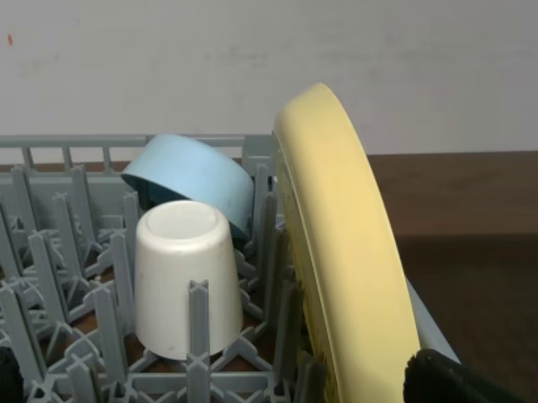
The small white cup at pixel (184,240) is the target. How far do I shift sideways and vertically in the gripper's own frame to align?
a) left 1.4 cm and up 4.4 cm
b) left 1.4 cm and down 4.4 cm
b
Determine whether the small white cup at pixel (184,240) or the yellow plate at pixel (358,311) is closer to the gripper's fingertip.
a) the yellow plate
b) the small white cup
a
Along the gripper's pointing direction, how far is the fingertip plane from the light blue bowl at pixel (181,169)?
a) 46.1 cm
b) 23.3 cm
b
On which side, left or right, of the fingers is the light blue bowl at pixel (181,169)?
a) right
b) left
b
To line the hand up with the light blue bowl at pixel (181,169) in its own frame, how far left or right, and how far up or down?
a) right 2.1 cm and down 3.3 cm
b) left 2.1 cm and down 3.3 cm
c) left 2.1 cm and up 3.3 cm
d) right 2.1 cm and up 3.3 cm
b
